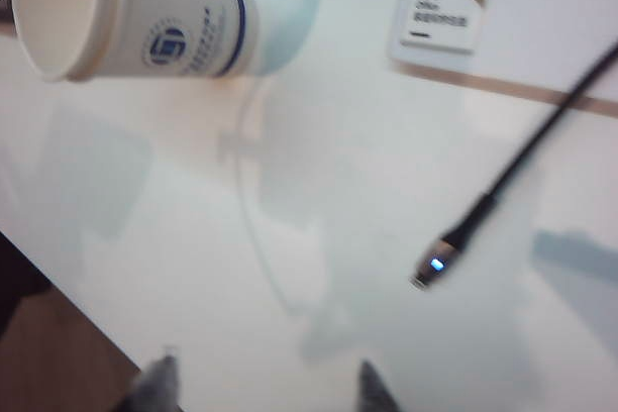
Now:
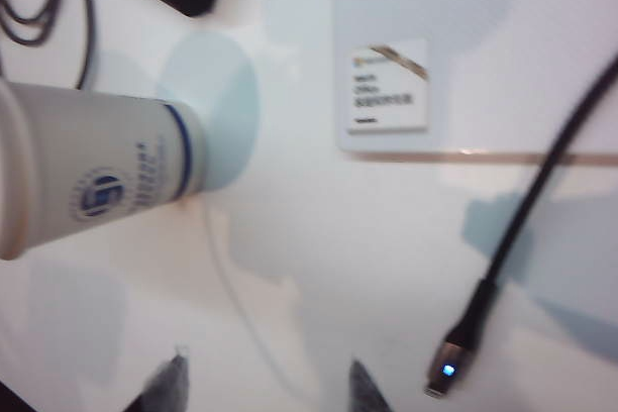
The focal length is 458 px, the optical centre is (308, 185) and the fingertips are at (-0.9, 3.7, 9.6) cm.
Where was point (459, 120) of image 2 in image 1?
[503, 51]
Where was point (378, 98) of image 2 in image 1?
[436, 16]
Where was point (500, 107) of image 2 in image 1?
[540, 46]
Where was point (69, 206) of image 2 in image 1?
[142, 46]
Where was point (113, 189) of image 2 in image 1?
[178, 44]
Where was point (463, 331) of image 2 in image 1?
[457, 234]
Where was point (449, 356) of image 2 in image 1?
[441, 252]
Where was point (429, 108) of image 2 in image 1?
[479, 34]
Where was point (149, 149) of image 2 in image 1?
[213, 17]
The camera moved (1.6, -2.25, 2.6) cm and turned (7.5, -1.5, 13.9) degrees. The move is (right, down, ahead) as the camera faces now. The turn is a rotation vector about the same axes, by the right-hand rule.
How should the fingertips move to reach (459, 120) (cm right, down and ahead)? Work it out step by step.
Match in image 1: (503, 51)
Lens distortion: small
With the camera's turn undone = (503, 51) rotated by (-7.5, 1.5, -13.9) degrees = (480, 70)
Disparity in y = 70 - 120 = -50 px
Pixels from centre = 70 - 185 = -115 px
Depth = (focal length × move down - pixels from centre × move ahead) / disparity = (458 × (-2.25) - (-115) × 2.6) / (-50) = (-1030.5 - (-299)) / (-50) = -731.5 / (-50) = 14.6 cm
Right of the camera = (x - centre x) × depth / focal length = (459 - 308) × 14.6 / 458 = 4.8 cm
Down from the camera = (y - centre y) × depth / focal length = (120 - 185) × 14.6 / 458 = -2.1 cm
From the fingertips = (right, down, depth) - fingertips = (4.8, -2.1, 14.6) - (-0.9, 3.7, 9.6) = (5.7, -5.8, 5.0) cm
Is that point where the fingertips would close? no
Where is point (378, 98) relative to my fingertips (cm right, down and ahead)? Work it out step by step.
Match in image 1: (436, 16)
Lens distortion: small
With the camera's turn undone = (436, 16) rotated by (-7.5, 1.5, -13.9) degrees = (407, 54)
Disparity in y = 54 - 98 = -44 px
Pixels from centre = 54 - 185 = -131 px
Depth = (focal length × move down - pixels from centre × move ahead) / disparity = (458 × (-2.25) - (-131) × 2.6) / (-44) = (-1030.5 - (-340.6)) / (-44) = -689.9 / (-44) = 15.7 cm
Right of the camera = (x - centre x) × depth / focal length = (378 - 308) × 15.7 / 458 = 2.4 cm
Down from the camera = (y - centre y) × depth / focal length = (98 - 185) × 15.7 / 458 = -3.0 cm
From the fingertips = (right, down, depth) - fingertips = (2.4, -3.0, 15.7) - (-0.9, 3.7, 9.6) = (3.3, -6.7, 6.1) cm
Is that point where the fingertips would close? no
